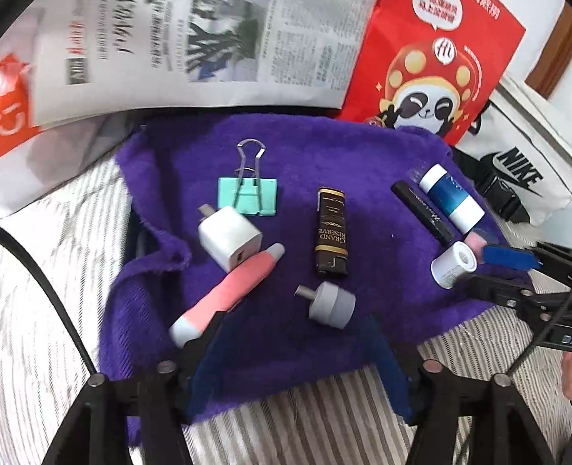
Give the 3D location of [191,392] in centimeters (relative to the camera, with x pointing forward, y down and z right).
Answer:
(6.3, 4.8, -3.0)

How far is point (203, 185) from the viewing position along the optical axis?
192mm

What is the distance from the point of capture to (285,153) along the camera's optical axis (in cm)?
22.9

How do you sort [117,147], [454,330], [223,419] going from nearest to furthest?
[223,419]
[454,330]
[117,147]

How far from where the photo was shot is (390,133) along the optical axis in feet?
0.84

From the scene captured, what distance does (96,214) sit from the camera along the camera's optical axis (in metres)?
0.17

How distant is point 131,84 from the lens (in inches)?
4.61

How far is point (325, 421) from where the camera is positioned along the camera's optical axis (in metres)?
0.12

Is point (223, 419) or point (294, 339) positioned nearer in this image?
point (223, 419)

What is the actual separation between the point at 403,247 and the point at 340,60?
0.18 metres

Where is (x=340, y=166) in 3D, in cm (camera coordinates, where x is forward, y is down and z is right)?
(24.0, -6.5, 5.2)

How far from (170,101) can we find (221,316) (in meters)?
0.14

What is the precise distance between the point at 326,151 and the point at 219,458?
0.859ft

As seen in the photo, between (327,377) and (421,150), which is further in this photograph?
(421,150)

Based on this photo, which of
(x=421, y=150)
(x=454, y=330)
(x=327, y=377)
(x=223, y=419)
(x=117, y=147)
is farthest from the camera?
(x=421, y=150)

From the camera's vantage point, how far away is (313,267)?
17.1 cm

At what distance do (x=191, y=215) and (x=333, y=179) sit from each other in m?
0.13

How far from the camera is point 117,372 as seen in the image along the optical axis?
83 millimetres

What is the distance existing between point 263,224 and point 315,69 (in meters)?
0.15

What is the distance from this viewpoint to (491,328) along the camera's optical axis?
0.17 metres

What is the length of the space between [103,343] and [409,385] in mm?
133

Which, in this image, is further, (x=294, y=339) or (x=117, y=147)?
(x=117, y=147)

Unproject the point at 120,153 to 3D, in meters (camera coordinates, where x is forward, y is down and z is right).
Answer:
(0.166, -0.065, -0.132)
